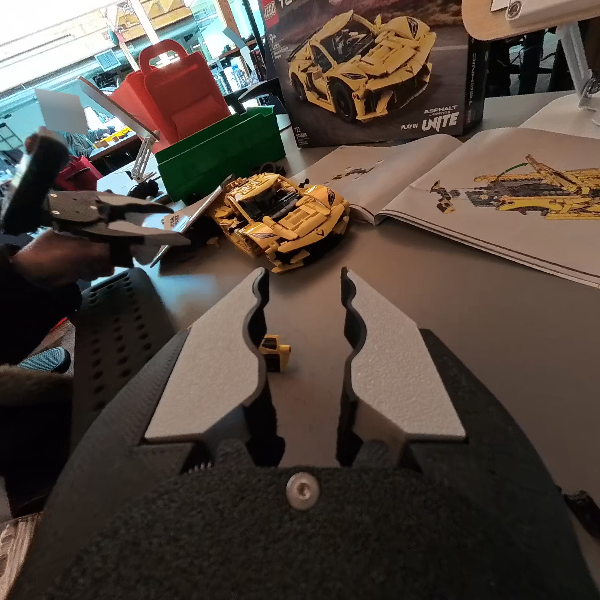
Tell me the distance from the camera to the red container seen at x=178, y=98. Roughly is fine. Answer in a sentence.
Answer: The distance from the camera to the red container seen at x=178, y=98 is 0.98 m.
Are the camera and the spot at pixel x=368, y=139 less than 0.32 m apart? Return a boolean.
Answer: False
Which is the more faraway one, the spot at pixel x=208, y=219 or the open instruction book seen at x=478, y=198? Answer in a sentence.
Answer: As for the spot at pixel x=208, y=219 and the open instruction book seen at x=478, y=198, the farther away is the spot at pixel x=208, y=219.
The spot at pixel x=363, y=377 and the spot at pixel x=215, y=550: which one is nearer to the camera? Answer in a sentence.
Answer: Of the spot at pixel x=363, y=377 and the spot at pixel x=215, y=550, the lower depth value goes to the spot at pixel x=215, y=550.
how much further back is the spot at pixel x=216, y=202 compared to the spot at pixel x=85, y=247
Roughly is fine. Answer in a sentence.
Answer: Taking the spot at pixel x=85, y=247 as the reference, the spot at pixel x=216, y=202 is farther away by 0.09 m.
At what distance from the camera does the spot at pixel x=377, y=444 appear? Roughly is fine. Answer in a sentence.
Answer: The distance between the camera and the spot at pixel x=377, y=444 comes out to 0.06 m.
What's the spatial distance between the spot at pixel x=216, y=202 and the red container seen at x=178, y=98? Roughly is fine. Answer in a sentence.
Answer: The red container seen at x=178, y=98 lies at a distance from the spot at pixel x=216, y=202 of about 0.81 m.
